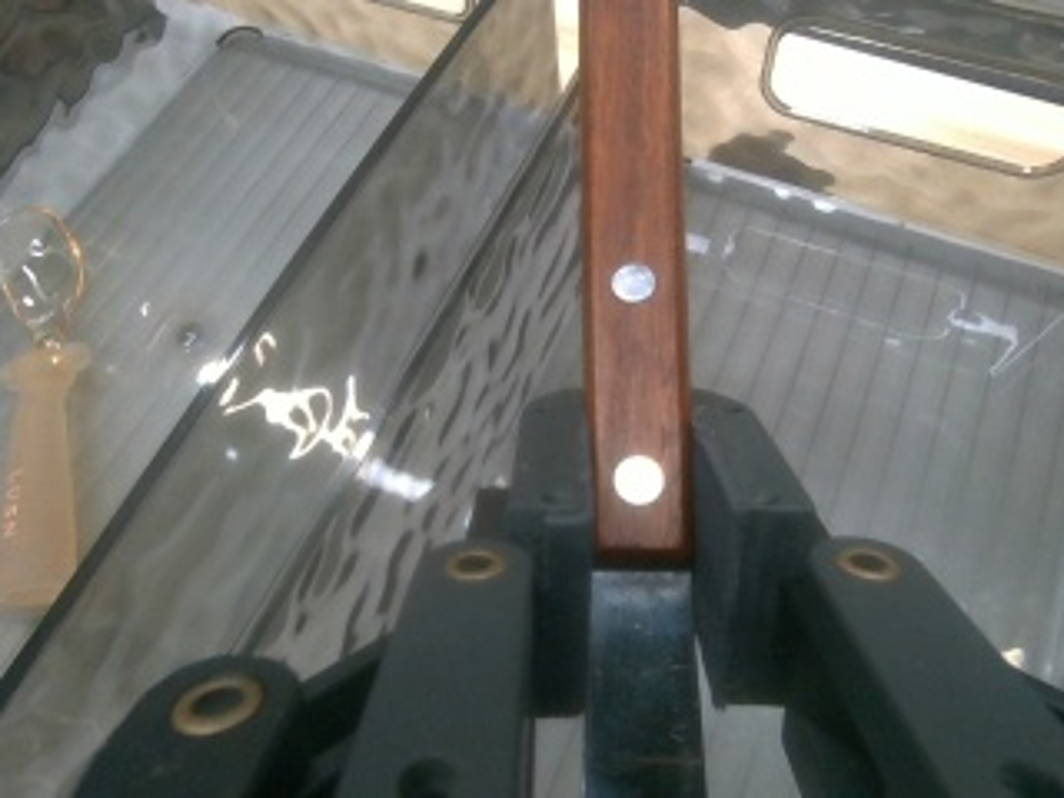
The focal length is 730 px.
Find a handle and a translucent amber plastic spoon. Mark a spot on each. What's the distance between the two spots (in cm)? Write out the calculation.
Handle: at (38, 540), depth ~ 19.2 cm
Translucent amber plastic spoon: at (38, 247), depth ~ 23.9 cm
Difference across the image ~ 9.5 cm
Depth difference = 23.9 - 19.2 = 4.7 cm
Straight-line distance = sqrt(difference across the image**2 + depth difference**2) = sqrt(9.5**2 + 4.7**2) = 10.6 cm
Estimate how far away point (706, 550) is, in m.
0.085
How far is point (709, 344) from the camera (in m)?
0.221
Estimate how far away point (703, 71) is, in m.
0.222
